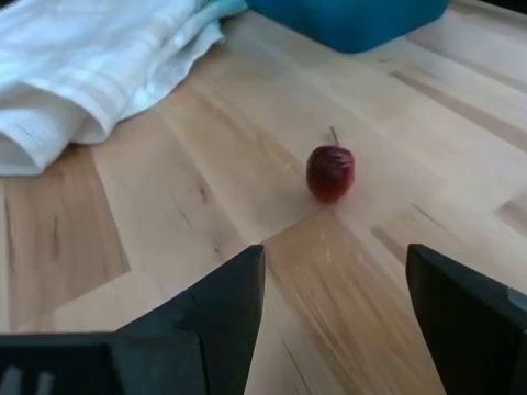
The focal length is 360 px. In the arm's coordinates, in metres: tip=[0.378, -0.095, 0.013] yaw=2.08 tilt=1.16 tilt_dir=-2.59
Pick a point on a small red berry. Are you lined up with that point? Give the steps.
Small red berry: at (331, 173)
Where the gripper would land, going straight down: (343, 298)
Offset right in the image ≈ -0.001 m
Offset up in the image ≈ 0.045 m
Image right, in the arm's axes = (cos(yaw), sin(yaw)) = (cos(2.08), sin(2.08)) = (-0.487, 0.873)
Image up, in the arm's axes = (-sin(yaw), cos(yaw)) = (-0.873, -0.487)
Move = offset right * image right + offset up * image up = -0.001 * (-0.487, 0.873) + 0.045 * (-0.873, -0.487) = (-0.039, -0.023) m
New position = tip + move = (0.378, -0.095) + (-0.039, -0.023) = (0.339, -0.118) m
Distance to move = sqrt((-0.039)^2 + (-0.023)^2) = 0.045 m
Lined up (within 0.02 m)? 0.045 >= 0.02, so no
